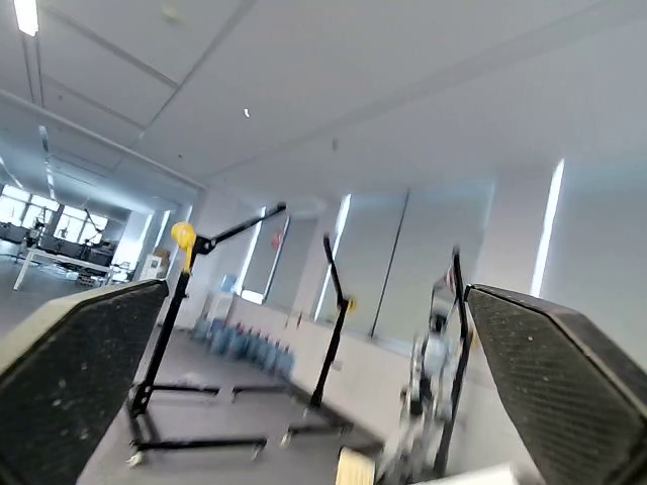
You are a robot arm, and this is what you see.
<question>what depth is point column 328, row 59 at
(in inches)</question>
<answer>83 in</answer>
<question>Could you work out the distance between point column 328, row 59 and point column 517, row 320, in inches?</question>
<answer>98 in</answer>
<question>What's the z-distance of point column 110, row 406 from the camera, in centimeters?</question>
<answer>7 cm</answer>
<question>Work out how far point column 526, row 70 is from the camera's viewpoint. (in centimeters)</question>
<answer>176 cm</answer>
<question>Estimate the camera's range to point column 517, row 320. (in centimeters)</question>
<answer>7 cm</answer>
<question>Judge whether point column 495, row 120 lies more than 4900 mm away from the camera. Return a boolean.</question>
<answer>false</answer>
